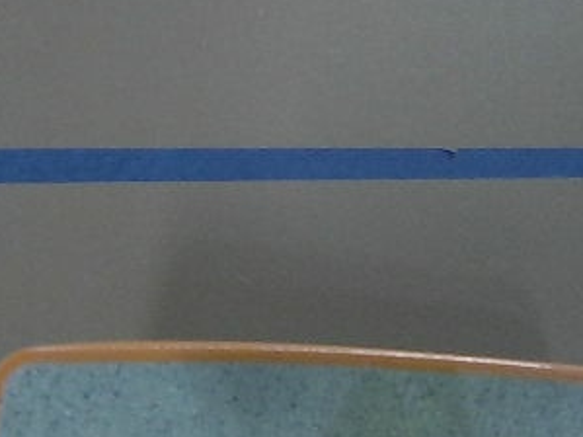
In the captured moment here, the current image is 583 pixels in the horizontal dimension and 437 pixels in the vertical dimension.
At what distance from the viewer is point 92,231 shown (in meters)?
0.264

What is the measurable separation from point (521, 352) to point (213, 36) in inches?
5.47

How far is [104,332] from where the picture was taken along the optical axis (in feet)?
0.857

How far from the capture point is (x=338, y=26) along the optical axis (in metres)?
0.291

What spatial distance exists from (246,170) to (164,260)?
0.037 metres

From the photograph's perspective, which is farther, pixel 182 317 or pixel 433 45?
pixel 433 45

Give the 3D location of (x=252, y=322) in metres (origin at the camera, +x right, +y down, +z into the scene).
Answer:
(-0.011, 0.031, 0.271)

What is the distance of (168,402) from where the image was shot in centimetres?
20.5

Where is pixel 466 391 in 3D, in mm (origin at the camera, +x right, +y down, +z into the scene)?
(42, 42, 222)

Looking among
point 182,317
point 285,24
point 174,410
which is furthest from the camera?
point 285,24

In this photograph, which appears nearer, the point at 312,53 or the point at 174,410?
the point at 174,410

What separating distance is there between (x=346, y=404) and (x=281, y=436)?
0.055 ft

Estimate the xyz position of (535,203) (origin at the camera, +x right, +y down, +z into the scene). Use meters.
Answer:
(0.080, -0.005, 0.297)

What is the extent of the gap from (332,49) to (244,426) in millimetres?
130

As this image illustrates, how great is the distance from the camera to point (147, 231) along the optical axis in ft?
0.879

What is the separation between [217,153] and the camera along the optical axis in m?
0.276

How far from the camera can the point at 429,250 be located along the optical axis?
0.941ft

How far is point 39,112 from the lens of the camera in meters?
0.266

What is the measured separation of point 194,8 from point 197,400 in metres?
0.130

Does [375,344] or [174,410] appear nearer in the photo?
[174,410]

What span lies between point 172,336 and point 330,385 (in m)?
0.067

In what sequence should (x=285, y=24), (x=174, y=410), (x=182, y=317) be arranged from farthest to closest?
(x=285, y=24), (x=182, y=317), (x=174, y=410)

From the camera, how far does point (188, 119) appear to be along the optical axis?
275 millimetres
